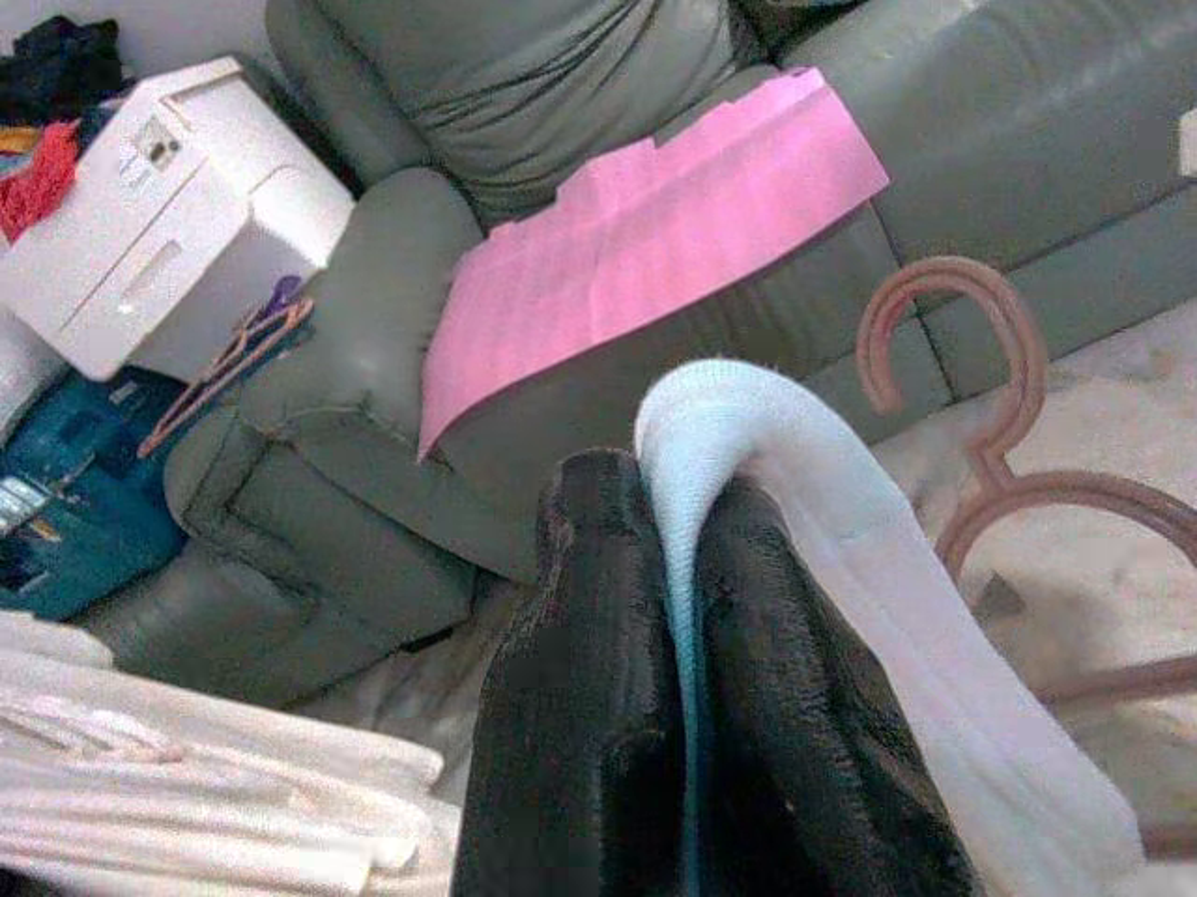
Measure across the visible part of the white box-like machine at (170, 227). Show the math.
Real size: about 50.0 cm
Edges: (41, 338), (290, 125)
Apparent size = sqrt((290 - 41)^2 + (338 - 125)^2) = 328 px
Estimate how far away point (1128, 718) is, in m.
0.67
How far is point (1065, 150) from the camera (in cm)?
68.6
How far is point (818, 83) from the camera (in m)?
0.83
